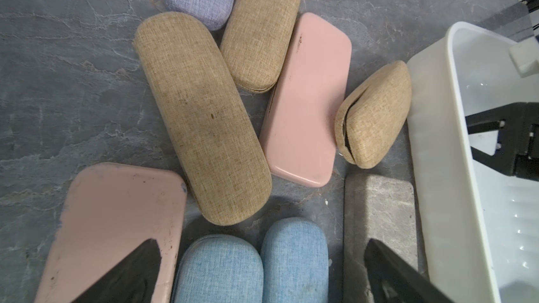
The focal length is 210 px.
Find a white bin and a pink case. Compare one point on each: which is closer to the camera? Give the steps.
White bin: at (498, 221), depth ≈ 32.3 cm
Pink case: at (298, 140), depth ≈ 18.9 cm
Compare the depths: 18.9 < 32.3
Closer to the camera: pink case
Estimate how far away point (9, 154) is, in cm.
14.1
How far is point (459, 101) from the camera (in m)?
0.22
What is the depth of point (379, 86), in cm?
20.4
